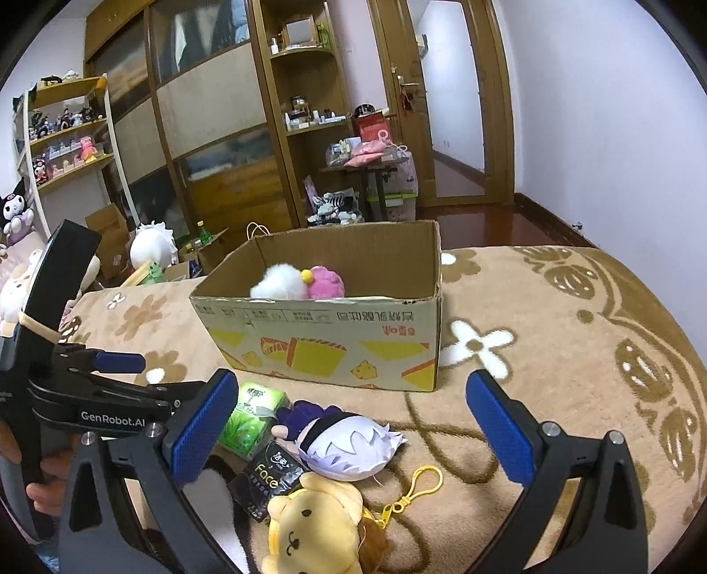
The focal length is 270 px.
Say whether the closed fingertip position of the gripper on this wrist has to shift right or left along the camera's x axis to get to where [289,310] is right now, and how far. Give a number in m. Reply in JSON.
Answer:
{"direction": "left", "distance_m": 0.050}

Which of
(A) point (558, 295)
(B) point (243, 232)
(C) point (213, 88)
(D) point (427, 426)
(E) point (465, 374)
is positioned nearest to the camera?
(D) point (427, 426)

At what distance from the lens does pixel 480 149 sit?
1.624 metres

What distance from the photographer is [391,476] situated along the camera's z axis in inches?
6.92

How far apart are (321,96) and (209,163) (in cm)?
74.0

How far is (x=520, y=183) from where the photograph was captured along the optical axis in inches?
66.37

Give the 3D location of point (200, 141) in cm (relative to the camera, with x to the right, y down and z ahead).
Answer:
(-81.2, -81.3, 112.7)

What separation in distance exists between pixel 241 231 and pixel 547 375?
5.275 ft

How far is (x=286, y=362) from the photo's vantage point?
26.1cm

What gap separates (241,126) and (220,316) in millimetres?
1279

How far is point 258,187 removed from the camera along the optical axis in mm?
1356

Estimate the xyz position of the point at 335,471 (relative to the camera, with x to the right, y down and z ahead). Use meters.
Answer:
(-0.011, 0.114, 0.148)

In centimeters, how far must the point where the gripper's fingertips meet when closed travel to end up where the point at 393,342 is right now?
8.3

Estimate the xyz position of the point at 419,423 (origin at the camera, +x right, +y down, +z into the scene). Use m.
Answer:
(0.057, 0.111, 0.210)

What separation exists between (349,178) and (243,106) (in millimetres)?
734

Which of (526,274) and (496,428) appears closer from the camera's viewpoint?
(496,428)

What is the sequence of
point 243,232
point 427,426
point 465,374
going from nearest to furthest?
point 427,426 → point 465,374 → point 243,232

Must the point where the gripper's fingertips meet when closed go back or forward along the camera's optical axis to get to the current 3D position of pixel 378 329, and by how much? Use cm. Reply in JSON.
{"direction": "forward", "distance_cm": 7.1}

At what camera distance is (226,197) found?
4.586ft

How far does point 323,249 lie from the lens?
336 millimetres

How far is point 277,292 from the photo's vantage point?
9.96 inches

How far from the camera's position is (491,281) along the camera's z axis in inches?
13.56

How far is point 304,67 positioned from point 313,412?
63.22 inches

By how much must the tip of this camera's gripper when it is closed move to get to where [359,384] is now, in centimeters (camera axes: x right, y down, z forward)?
(0.6, 5.1, 12.4)

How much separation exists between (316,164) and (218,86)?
72.9cm

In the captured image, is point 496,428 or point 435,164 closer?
point 496,428

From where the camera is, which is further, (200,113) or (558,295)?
(200,113)
